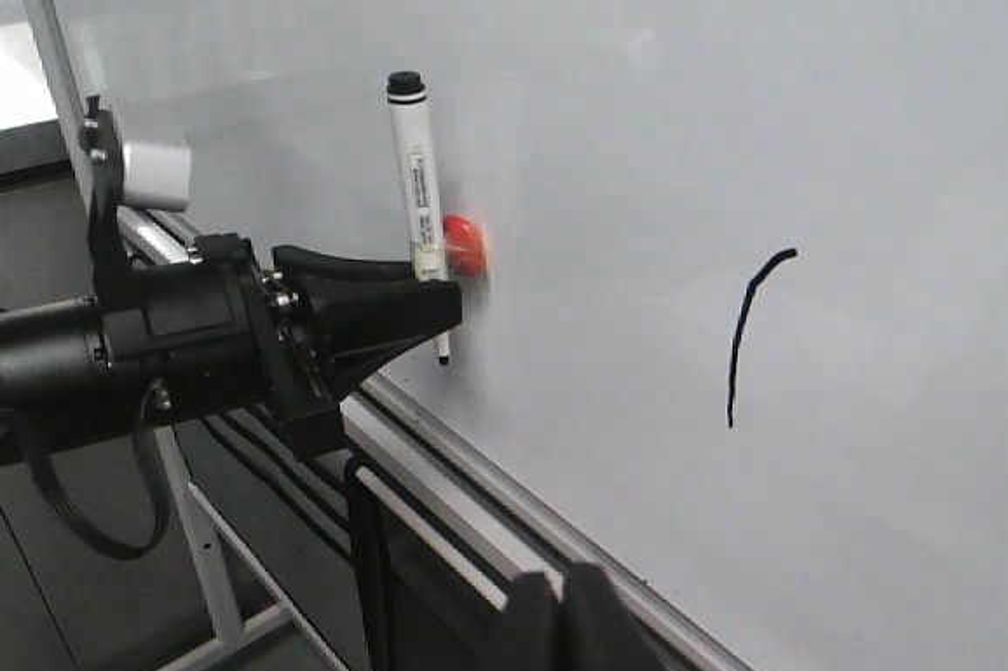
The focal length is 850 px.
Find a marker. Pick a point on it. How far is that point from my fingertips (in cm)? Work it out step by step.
Where the fingertips would meet: pixel (569, 631), depth ≈ 11.7 cm
Marker: pixel (415, 175), depth ≈ 34.9 cm
Ahead = object depth - fingertip depth = 34.9 - 11.7 = 23.2 cm
Right of the fingertips ≈ -6.1 cm
Down from the fingertips ≈ -12.4 cm
Straight-line distance = √(ahead² + right² + down²) = √(23.2² + (-6.1)² + (-12.4)²) = 27.0 cm
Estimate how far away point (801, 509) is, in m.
0.297
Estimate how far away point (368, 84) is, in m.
0.399
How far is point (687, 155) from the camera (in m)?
0.277
